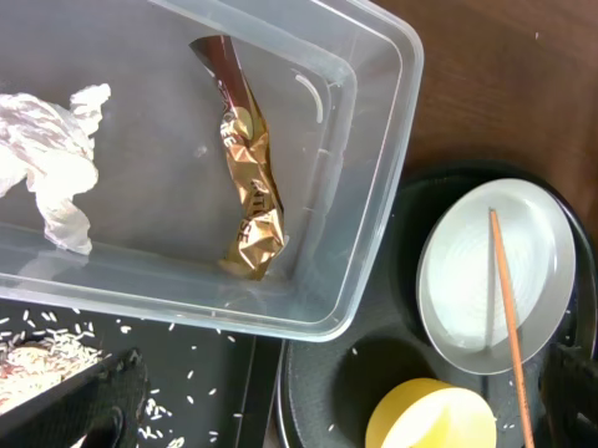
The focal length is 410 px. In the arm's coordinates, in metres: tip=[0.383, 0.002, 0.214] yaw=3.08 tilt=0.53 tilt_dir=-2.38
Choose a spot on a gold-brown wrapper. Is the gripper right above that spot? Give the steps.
Gold-brown wrapper: at (259, 243)
Going straight down, the gripper lands at: (238, 252)
Error right in the picture ~ 0.014 m
Error up in the picture ~ 0.006 m
Picture right, in the arm's axes = (cos(yaw), sin(yaw)) = (cos(3.08), sin(3.08)) = (-0.998, 0.062)
Picture up, in the arm's axes = (-sin(yaw), cos(yaw)) = (-0.062, -0.998)
Move = error right * picture right + error up * picture up = 0.014 * (-0.998, 0.062) + 0.006 * (-0.062, -0.998) = (-0.014, -0.005) m
Goal = tip + move = (0.383, 0.002) + (-0.014, -0.005) = (0.369, -0.003) m
Distance to move = sqrt((-0.014)**2 + (-0.005)**2) = 0.015 m
Lined up (within 0.02 m)? 0.015 < 0.02, so yes
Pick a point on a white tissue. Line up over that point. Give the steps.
White tissue: at (26, 141)
Going straight down, the gripper lands at: (238, 252)
Error right in the picture ~ -0.111 m
Error up in the picture ~ 0.066 m
Picture right, in the arm's axes = (cos(yaw), sin(yaw)) = (cos(3.08), sin(3.08)) = (-0.998, 0.062)
Picture up, in the arm's axes = (-sin(yaw), cos(yaw)) = (-0.062, -0.998)
Move = error right * picture right + error up * picture up = -0.111 * (-0.998, 0.062) + 0.066 * (-0.062, -0.998) = (0.107, -0.073) m
Goal = tip + move = (0.383, 0.002) + (0.107, -0.073) = (0.490, -0.071) m
Distance to move = sqrt(0.107**2 + (-0.073)**2) = 0.130 m
Already lined up (within 0.02 m)? 0.130 >= 0.02, so no
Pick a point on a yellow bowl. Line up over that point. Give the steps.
Yellow bowl: at (434, 416)
Going straight down, the gripper lands at: (238, 252)
Error right in the picture ~ 0.184 m
Error up in the picture ~ -0.170 m
Picture right, in the arm's axes = (cos(yaw), sin(yaw)) = (cos(3.08), sin(3.08)) = (-0.998, 0.062)
Picture up, in the arm's axes = (-sin(yaw), cos(yaw)) = (-0.062, -0.998)
Move = error right * picture right + error up * picture up = 0.184 * (-0.998, 0.062) + (-0.170) * (-0.062, -0.998) = (-0.173, 0.181) m
Goal = tip + move = (0.383, 0.002) + (-0.173, 0.181) = (0.210, 0.183) m
Distance to move = sqrt((-0.173)**2 + 0.181**2) = 0.250 m
Already lined up (within 0.02 m)? 0.250 >= 0.02, so no
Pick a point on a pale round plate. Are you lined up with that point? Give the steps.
Pale round plate: at (461, 304)
Going straight down, the gripper lands at: (238, 252)
Error right in the picture ~ 0.210 m
Error up in the picture ~ -0.062 m
Picture right, in the arm's axes = (cos(yaw), sin(yaw)) = (cos(3.08), sin(3.08)) = (-0.998, 0.062)
Picture up, in the arm's axes = (-sin(yaw), cos(yaw)) = (-0.062, -0.998)
Move = error right * picture right + error up * picture up = 0.210 * (-0.998, 0.062) + (-0.062) * (-0.062, -0.998) = (-0.206, 0.075) m
Goal = tip + move = (0.383, 0.002) + (-0.206, 0.075) = (0.177, 0.077) m
Distance to move = sqrt((-0.206)**2 + 0.075**2) = 0.219 m
Lined up (within 0.02 m)? 0.219 >= 0.02, so no
